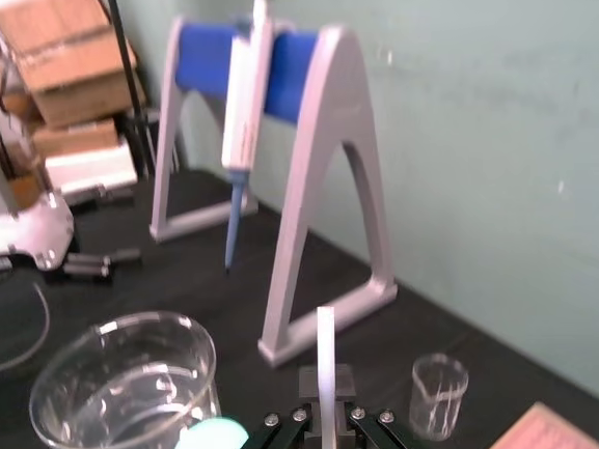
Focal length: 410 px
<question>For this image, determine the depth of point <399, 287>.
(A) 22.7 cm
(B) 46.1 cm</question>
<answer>(B)</answer>
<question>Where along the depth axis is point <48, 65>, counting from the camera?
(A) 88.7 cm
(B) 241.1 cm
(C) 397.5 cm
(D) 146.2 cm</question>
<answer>(D)</answer>
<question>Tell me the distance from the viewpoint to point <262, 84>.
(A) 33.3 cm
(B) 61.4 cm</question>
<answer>(A)</answer>
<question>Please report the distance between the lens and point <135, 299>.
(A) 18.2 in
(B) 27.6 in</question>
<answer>(A)</answer>
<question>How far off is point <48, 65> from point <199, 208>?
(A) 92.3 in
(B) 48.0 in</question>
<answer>(B)</answer>
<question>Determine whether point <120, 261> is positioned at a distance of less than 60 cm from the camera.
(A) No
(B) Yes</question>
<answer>(B)</answer>
